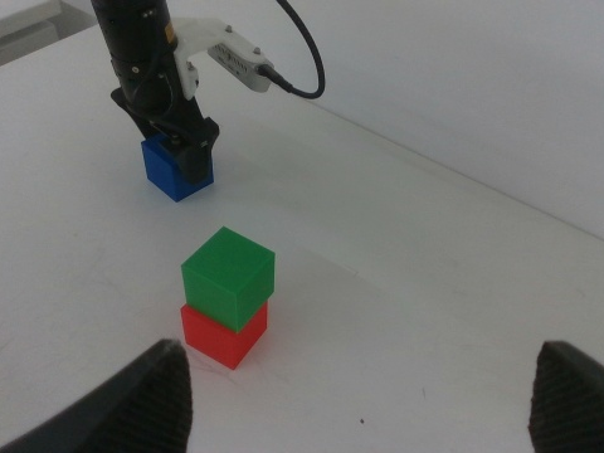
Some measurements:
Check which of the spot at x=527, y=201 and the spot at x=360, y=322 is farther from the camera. spot at x=527, y=201
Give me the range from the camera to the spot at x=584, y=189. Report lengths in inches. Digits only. 24.3
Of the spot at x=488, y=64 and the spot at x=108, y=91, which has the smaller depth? spot at x=488, y=64
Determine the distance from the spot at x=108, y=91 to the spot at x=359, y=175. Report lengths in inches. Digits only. 13.9
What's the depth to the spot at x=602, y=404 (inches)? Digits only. 3.5
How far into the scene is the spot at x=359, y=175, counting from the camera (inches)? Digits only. 26.9
